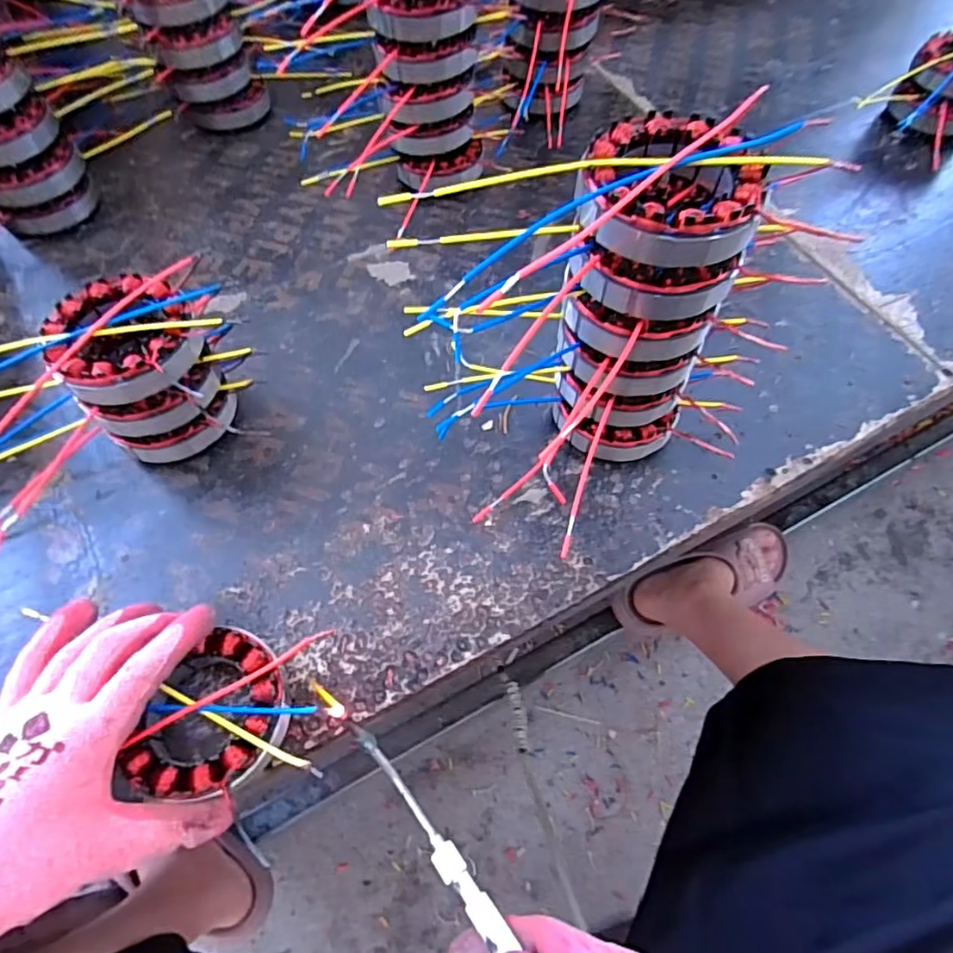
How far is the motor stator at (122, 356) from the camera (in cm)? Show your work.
Edge pixels: (45, 351), (202, 351)
Actual size ≈ 9.5 cm
Size in pixels = 202 - 45 = 157 px
Focal length ≈ 590 px
Distance = focal length · actual size / size in pixels = 590 · 9.5 / 157 = 35.7 cm
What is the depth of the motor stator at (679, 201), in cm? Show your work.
Edge pixels: (574, 189), (766, 189)
Actual size ≈ 9.2 cm
Size in pixels = 766 - 574 = 192 px
Distance = focal length · actual size / size in pixels = 590 · 9.2 / 192 = 28.3 cm
